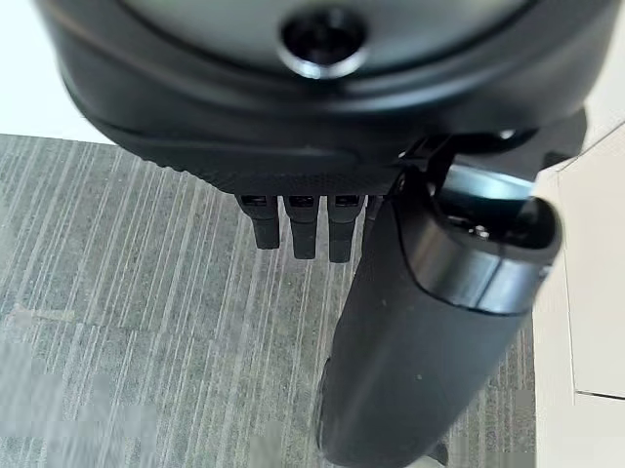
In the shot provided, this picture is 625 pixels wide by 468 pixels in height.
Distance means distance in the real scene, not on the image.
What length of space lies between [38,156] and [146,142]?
2.944ft

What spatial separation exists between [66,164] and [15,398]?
493mm

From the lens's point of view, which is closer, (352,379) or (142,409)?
(352,379)

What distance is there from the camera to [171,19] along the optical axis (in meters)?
0.044

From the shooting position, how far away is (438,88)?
49 millimetres

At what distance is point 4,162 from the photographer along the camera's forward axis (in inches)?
26.33

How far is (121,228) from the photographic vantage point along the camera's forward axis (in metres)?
0.624

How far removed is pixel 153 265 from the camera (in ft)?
1.978

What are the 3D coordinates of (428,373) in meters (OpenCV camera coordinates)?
(0.022, 0.027, 0.063)

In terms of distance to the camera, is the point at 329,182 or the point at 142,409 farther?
the point at 142,409

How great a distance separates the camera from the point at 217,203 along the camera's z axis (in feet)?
2.099

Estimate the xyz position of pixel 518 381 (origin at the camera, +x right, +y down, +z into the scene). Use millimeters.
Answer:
(365, 256, 562)

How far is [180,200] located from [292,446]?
54.3 centimetres

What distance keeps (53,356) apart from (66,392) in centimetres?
7.6

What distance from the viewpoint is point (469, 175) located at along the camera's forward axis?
54 millimetres

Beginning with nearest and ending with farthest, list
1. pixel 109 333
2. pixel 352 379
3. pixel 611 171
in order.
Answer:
pixel 352 379
pixel 611 171
pixel 109 333

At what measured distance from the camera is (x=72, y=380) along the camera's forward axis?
0.560 metres

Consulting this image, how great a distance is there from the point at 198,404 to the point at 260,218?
0.565 m

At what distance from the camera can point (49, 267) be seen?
1.997 feet

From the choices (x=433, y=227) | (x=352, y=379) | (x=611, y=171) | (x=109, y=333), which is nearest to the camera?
(x=433, y=227)

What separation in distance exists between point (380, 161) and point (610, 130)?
0.623m

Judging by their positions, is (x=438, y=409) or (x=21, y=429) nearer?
(x=438, y=409)

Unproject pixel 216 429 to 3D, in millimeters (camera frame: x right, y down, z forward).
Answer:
(-205, 339, 551)
